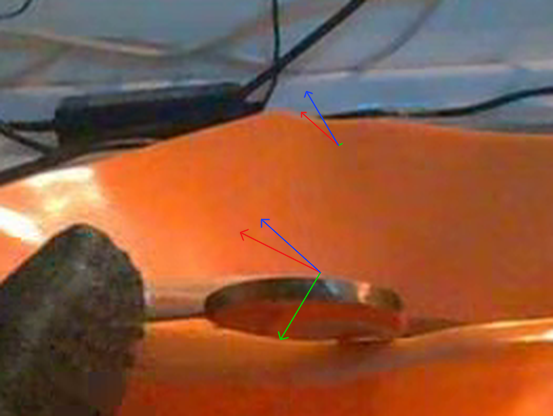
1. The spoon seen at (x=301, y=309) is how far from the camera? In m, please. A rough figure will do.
about 0.13 meters
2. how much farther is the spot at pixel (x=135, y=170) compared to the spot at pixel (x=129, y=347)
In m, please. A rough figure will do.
about 0.17 meters
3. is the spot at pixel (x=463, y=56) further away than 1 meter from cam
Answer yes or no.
no
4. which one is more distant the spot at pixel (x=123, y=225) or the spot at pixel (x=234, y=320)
the spot at pixel (x=123, y=225)
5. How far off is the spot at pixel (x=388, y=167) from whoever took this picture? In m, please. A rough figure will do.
about 0.29 meters
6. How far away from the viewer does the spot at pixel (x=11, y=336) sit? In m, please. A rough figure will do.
about 0.08 meters
